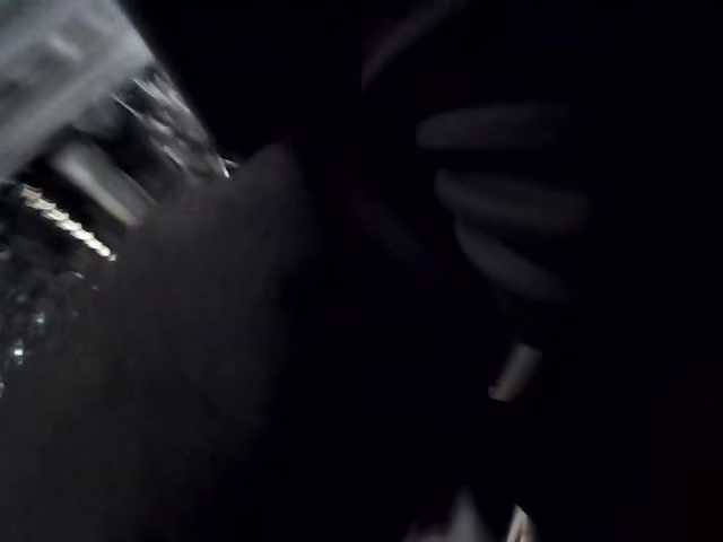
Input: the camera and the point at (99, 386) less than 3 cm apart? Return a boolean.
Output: False
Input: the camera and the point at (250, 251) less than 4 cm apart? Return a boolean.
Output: False
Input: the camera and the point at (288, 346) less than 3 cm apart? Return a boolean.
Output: False
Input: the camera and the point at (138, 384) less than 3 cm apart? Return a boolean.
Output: False
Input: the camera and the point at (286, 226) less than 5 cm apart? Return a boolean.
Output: False
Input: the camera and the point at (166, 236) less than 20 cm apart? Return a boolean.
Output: True
